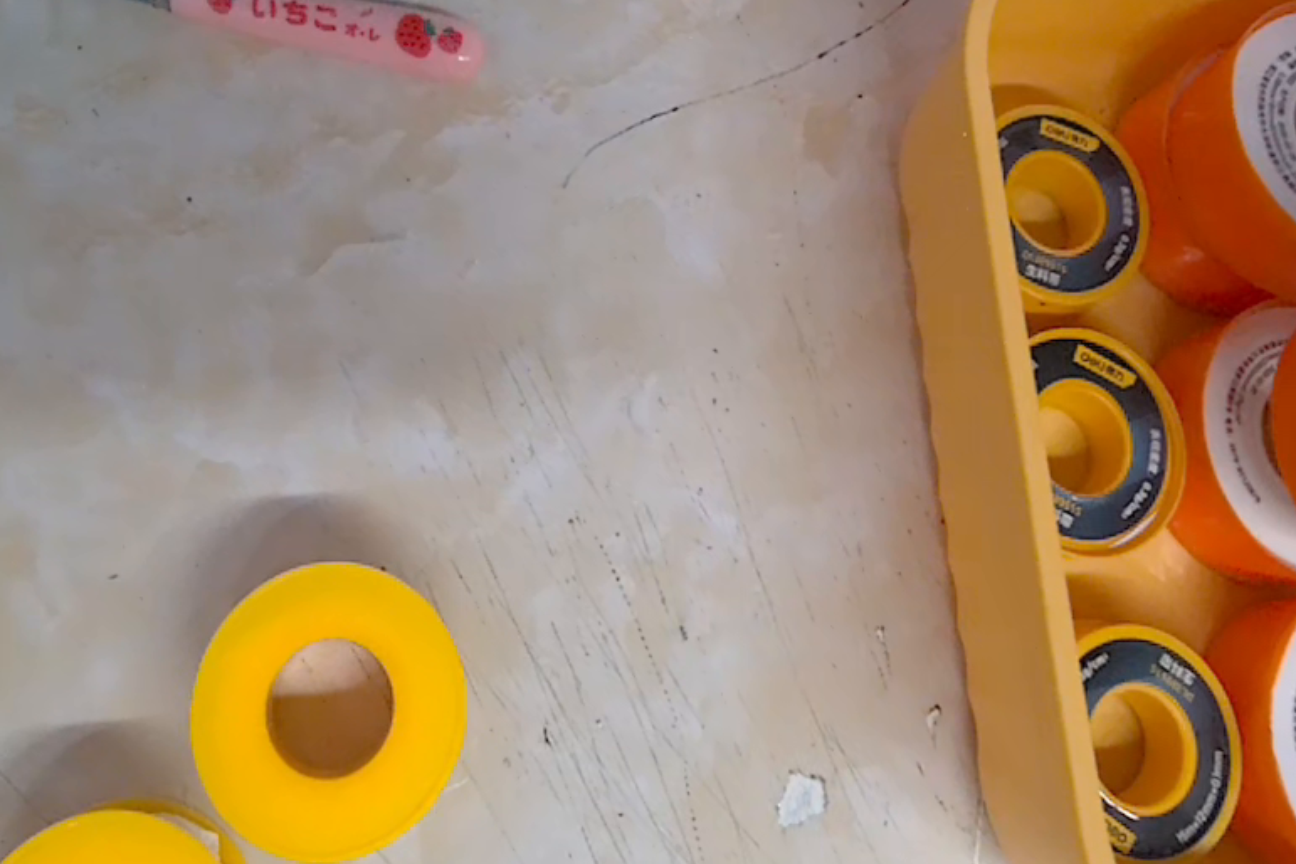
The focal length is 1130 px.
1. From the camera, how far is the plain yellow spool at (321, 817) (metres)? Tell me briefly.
The plain yellow spool at (321, 817) is at a depth of 0.231 m.
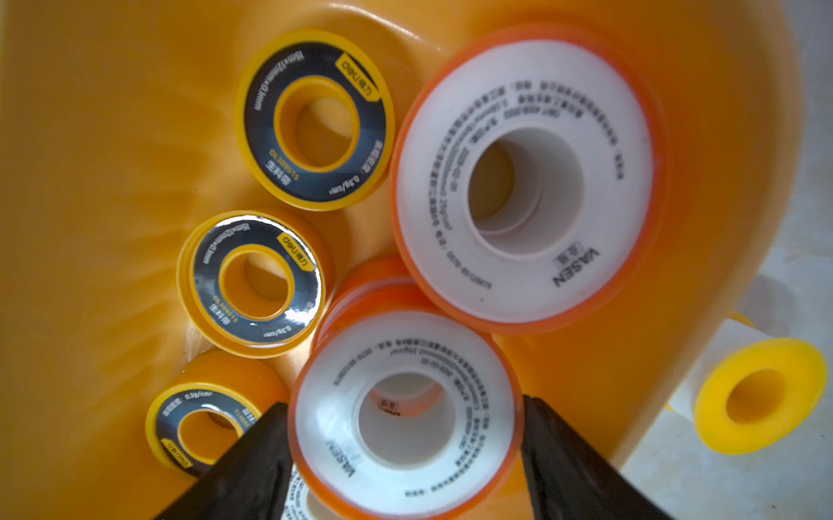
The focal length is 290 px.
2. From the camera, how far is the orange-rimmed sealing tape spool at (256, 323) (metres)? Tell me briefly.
The orange-rimmed sealing tape spool at (256, 323) is at a depth of 0.119 m.
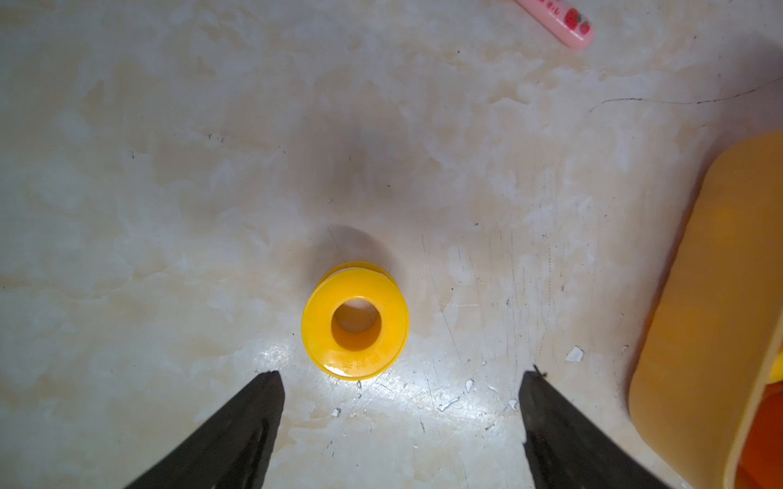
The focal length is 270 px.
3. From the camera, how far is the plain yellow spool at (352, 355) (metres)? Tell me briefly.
The plain yellow spool at (352, 355) is at a depth of 0.145 m.
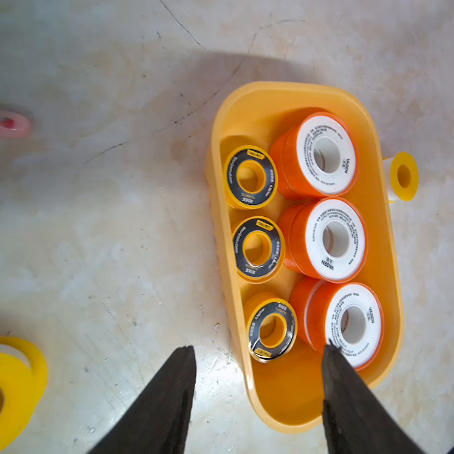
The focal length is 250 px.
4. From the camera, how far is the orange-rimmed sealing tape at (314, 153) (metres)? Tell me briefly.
The orange-rimmed sealing tape at (314, 153) is at a depth of 0.235 m.
